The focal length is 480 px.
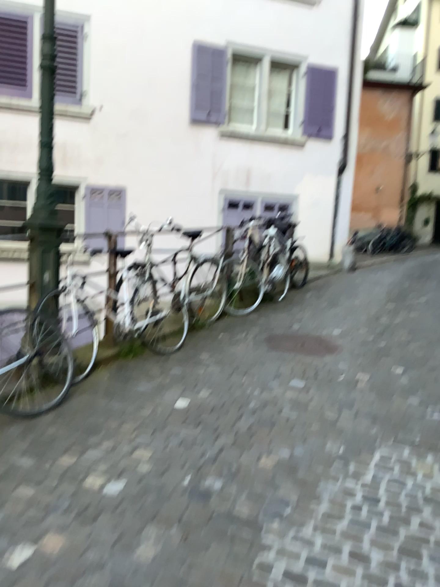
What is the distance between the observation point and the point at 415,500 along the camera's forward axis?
84.8 inches

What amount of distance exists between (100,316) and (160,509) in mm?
1935

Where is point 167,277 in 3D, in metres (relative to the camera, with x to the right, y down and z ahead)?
(-0.46, -0.08, 4.25)

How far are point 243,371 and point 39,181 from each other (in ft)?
6.52

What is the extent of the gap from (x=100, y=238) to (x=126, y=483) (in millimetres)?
2230

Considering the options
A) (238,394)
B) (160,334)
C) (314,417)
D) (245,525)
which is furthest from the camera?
(160,334)

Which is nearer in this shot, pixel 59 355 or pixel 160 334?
pixel 59 355

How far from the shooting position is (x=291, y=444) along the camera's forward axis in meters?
2.60

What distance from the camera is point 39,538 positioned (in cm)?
181

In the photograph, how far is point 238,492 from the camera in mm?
2141

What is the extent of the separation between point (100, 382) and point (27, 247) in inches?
41.0

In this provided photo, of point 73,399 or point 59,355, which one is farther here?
point 59,355

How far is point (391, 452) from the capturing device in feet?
8.45

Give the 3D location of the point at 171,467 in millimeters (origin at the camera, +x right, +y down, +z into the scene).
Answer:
(-227, 868, 2318)

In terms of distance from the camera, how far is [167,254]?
14.3ft

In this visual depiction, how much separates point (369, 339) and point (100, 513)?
10.6ft

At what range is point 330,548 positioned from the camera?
6.01 feet

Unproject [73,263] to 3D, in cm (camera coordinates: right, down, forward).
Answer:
(-101, -16, 336)

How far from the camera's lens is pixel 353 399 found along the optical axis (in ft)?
10.6

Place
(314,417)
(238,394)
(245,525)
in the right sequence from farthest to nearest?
(238,394), (314,417), (245,525)

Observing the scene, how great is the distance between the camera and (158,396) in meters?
3.11

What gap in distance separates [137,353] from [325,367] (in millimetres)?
1513
